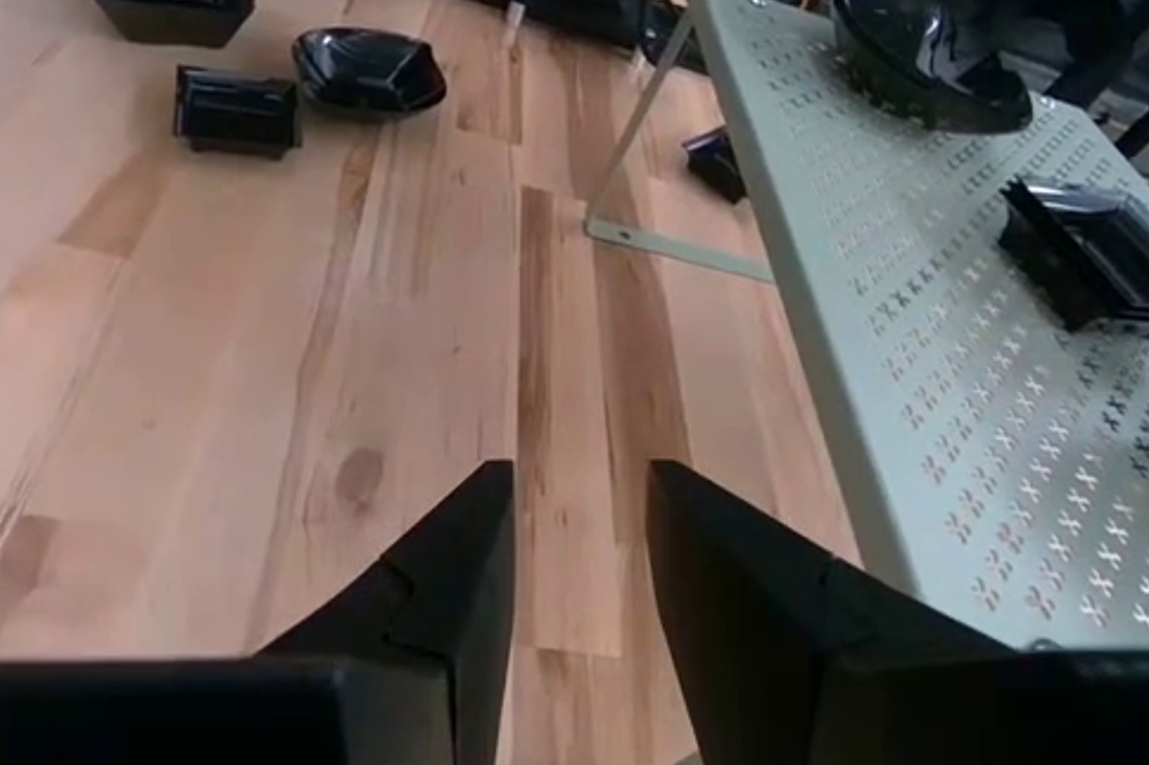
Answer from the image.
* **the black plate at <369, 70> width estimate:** 87 mm
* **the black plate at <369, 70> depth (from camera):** 447 mm
